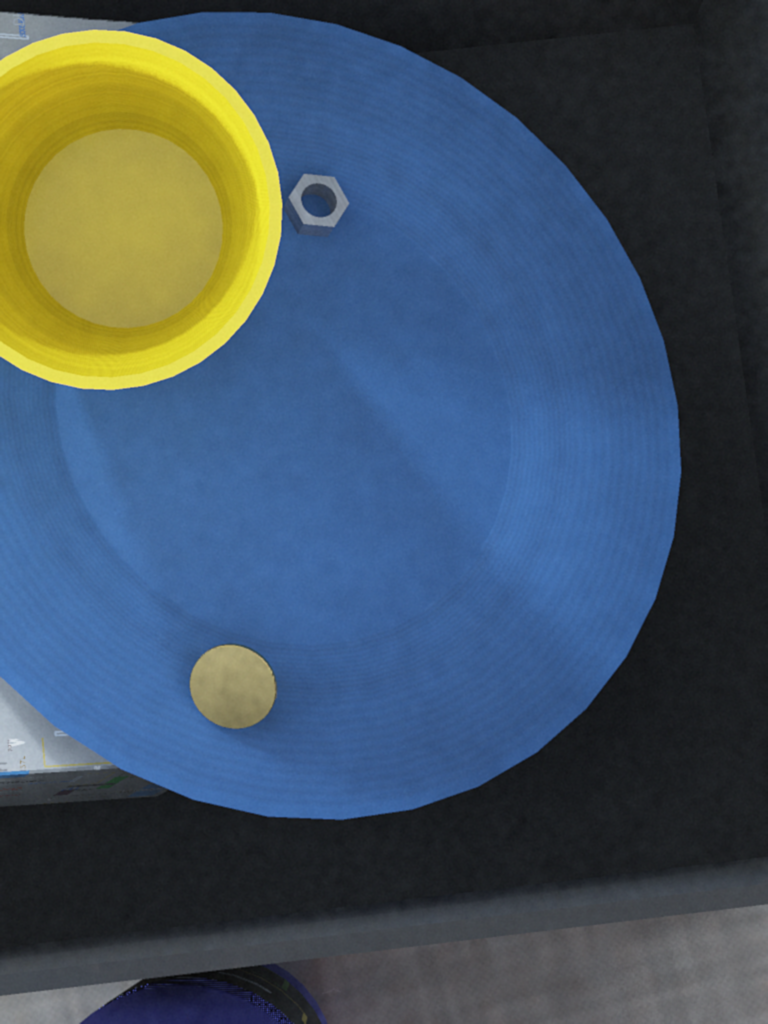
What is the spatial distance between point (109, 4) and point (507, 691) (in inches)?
9.96

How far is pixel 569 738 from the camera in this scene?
73.7 centimetres

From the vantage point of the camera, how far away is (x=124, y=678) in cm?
59.5

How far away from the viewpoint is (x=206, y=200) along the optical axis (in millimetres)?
617

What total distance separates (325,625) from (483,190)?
0.488ft

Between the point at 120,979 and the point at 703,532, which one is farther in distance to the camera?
the point at 703,532

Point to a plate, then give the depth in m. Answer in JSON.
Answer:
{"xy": [356, 463], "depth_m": 0.646}

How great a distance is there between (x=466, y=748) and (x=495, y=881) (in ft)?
0.394

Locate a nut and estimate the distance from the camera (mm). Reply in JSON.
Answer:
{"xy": [320, 189], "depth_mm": 660}

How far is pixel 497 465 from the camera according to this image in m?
0.663

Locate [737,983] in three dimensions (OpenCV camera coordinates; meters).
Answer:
(0.117, 0.156, 0.729)

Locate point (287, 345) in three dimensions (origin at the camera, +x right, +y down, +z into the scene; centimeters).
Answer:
(-2.9, -4.9, 64.9)

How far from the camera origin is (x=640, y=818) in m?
0.733

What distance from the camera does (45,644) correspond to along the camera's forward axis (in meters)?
0.589

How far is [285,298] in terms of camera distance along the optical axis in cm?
65.2

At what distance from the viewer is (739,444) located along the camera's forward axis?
2.469ft

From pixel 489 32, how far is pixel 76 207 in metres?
0.206

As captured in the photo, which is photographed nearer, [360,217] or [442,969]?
[360,217]

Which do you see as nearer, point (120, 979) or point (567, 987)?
point (120, 979)
